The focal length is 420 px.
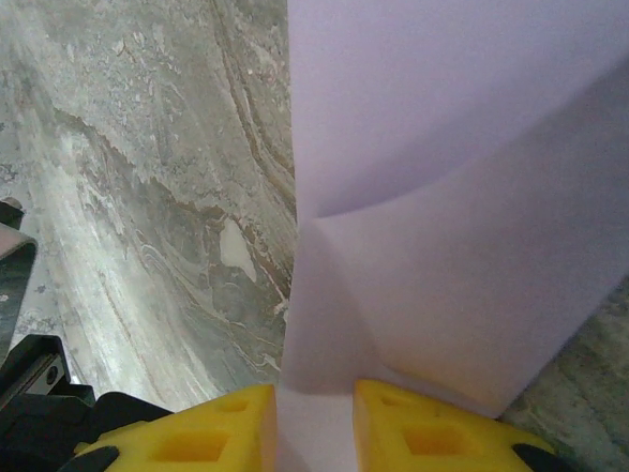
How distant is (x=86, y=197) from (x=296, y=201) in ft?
0.781

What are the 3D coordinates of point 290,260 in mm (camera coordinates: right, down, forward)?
(-6, 6, 109)

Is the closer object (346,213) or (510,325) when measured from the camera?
(510,325)

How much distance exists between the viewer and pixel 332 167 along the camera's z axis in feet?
0.286

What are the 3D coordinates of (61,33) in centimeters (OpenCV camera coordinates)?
(-14.3, -11.4, 23.5)

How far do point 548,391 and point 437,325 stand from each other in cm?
2.0

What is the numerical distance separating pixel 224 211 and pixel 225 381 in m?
0.073

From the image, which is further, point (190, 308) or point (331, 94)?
point (190, 308)

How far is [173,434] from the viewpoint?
0.226 feet

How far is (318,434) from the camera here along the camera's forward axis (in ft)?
0.356

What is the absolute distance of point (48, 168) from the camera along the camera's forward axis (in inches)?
14.85

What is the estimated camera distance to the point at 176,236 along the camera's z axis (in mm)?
168

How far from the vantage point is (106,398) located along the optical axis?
0.390 feet

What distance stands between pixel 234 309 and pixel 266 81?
3.01 inches

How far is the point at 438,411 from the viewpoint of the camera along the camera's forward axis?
73 millimetres

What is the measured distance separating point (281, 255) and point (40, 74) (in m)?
0.304

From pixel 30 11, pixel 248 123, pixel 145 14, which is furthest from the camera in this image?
pixel 30 11

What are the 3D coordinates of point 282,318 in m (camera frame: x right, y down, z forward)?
(-0.009, 0.023, 0.119)

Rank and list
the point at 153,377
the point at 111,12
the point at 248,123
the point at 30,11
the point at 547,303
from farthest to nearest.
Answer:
the point at 30,11
the point at 153,377
the point at 111,12
the point at 248,123
the point at 547,303

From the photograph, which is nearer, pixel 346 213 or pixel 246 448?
pixel 246 448

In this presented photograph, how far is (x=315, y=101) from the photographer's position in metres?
0.087

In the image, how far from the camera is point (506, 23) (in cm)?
5.7
